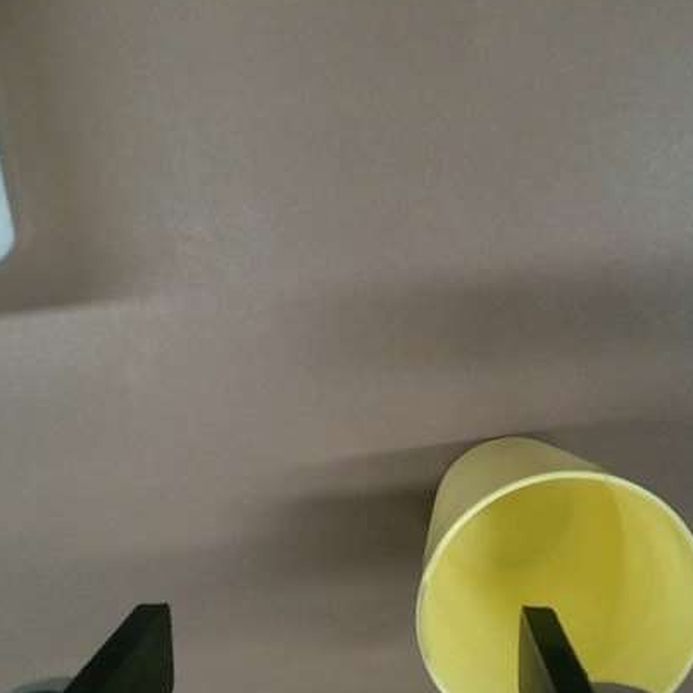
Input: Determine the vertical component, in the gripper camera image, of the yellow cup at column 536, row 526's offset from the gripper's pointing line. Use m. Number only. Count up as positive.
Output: 0.008
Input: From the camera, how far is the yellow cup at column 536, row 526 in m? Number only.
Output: 0.247
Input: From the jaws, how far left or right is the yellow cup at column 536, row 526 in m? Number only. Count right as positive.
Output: 0.066
